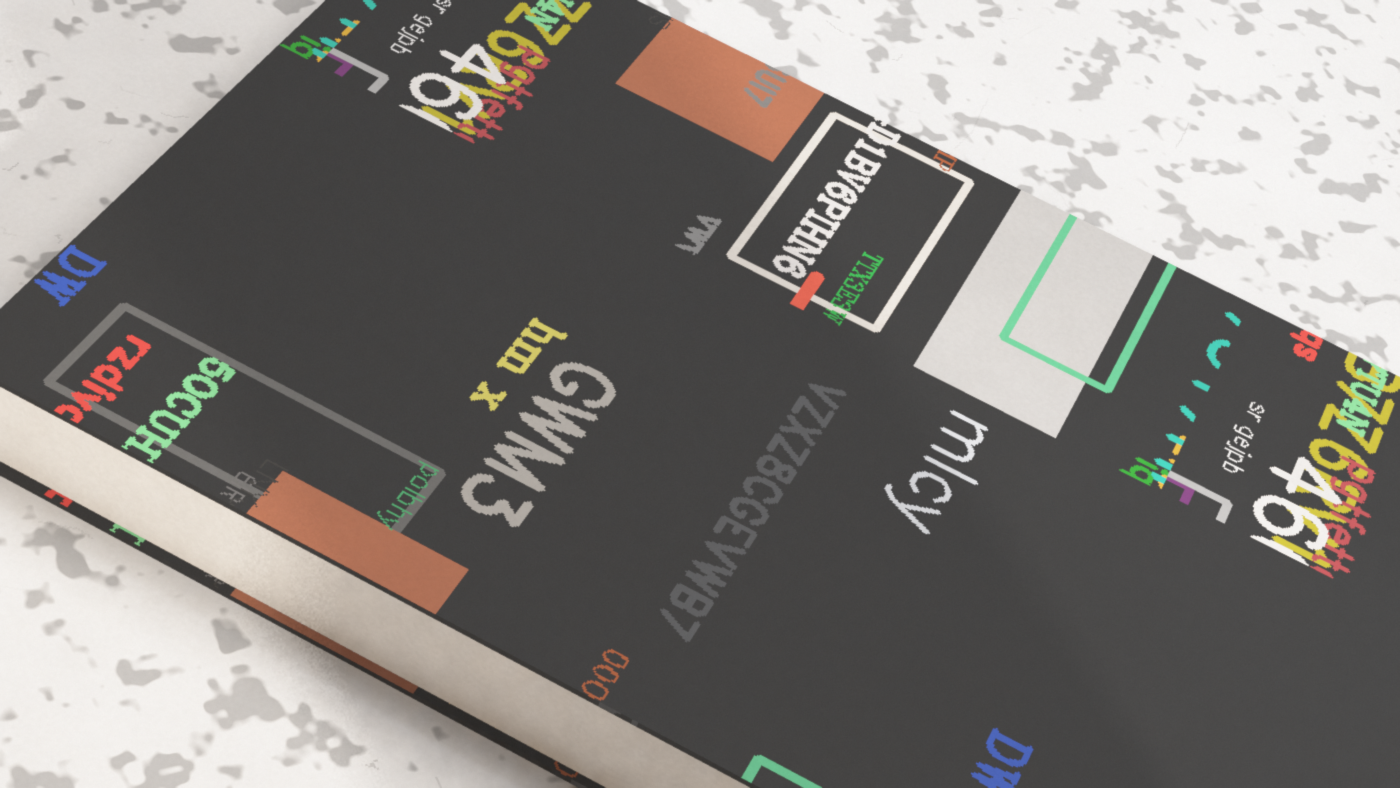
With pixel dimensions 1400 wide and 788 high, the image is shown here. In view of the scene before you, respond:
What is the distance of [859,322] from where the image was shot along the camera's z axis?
41.7cm

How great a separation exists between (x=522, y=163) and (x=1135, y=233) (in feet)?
0.386

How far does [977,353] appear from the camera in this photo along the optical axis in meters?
0.419

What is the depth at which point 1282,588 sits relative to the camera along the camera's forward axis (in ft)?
1.313

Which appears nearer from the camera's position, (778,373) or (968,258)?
(778,373)

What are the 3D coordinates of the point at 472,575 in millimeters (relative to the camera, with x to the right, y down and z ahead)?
(-30, 24, 364)

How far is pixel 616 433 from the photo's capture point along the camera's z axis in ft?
1.274

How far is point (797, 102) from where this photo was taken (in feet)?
1.479

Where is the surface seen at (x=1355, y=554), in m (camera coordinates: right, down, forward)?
(0.098, 0.024, 0.409)

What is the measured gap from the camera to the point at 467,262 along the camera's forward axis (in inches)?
15.95

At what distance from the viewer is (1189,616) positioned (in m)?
0.391

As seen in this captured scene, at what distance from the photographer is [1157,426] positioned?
1.370 ft

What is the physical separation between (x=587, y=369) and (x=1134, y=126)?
14.9 cm

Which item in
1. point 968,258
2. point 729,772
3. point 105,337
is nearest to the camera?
point 729,772

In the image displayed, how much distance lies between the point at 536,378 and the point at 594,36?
8.1 cm

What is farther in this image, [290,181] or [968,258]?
[968,258]

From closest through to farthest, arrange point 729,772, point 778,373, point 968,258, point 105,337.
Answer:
point 729,772, point 105,337, point 778,373, point 968,258

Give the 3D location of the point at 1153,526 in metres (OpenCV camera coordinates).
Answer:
(0.067, 0.019, 0.402)

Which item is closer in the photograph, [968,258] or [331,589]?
[331,589]

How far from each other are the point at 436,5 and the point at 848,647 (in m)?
0.137

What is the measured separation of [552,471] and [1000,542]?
0.066 meters

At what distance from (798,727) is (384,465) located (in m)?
0.067

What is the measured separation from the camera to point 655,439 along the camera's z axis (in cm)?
38.9
